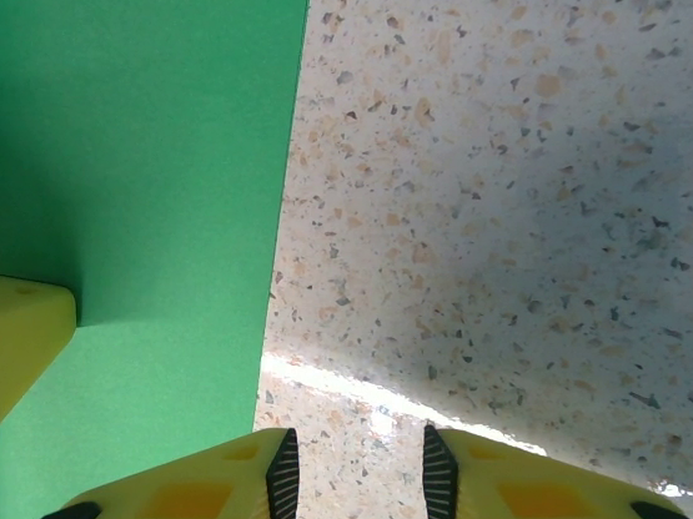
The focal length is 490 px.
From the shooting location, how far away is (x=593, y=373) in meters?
0.095

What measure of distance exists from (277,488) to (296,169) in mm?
70

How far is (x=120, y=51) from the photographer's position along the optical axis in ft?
0.412

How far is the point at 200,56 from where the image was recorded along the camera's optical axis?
120 millimetres

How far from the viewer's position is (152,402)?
0.142 meters

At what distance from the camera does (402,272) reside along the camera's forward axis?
0.109 metres

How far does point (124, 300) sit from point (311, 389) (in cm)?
6.0

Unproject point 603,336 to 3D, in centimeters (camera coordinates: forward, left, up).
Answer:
(9.3, -5.0, -1.5)

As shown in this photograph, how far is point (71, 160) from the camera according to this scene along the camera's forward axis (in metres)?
0.134

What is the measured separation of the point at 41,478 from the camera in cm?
15.7

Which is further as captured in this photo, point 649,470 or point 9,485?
point 9,485

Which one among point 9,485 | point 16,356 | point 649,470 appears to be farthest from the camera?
point 9,485

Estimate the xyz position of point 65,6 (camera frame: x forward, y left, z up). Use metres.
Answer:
(0.126, 0.072, 0.065)

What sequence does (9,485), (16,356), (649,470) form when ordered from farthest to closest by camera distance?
(9,485), (16,356), (649,470)

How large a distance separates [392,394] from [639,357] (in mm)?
52

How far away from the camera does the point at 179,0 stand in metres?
0.120

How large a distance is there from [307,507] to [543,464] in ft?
0.263

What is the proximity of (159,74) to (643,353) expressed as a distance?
0.127 metres

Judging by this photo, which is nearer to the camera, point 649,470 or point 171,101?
point 649,470

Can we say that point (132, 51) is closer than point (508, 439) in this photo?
No

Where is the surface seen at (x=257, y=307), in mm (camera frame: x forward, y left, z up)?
(127, 23, -12)

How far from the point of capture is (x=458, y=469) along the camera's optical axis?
70 millimetres

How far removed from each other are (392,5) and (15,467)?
18.0 centimetres
